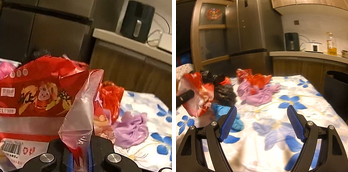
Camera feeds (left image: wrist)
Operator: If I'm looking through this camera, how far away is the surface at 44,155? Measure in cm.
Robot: 8.0 centimetres
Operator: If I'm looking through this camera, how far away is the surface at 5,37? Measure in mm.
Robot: 1128 millimetres
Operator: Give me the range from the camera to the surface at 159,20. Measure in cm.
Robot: 131.9 centimetres
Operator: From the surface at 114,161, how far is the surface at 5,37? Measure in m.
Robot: 1.268 metres
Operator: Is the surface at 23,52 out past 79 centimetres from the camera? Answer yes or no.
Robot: yes
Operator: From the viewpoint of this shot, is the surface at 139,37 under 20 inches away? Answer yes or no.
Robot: no
